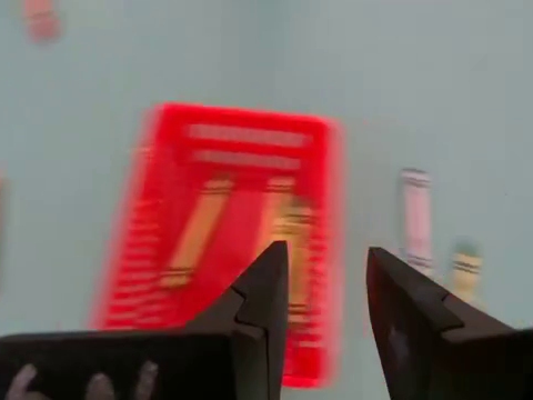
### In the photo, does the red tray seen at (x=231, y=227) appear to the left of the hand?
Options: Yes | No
Yes

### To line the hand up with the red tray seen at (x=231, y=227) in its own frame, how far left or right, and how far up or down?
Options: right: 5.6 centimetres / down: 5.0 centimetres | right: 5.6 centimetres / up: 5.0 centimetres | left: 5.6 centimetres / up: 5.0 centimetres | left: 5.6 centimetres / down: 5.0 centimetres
left: 5.6 centimetres / down: 5.0 centimetres

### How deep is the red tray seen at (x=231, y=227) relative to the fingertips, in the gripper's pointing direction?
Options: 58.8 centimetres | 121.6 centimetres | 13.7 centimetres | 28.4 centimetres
13.7 centimetres

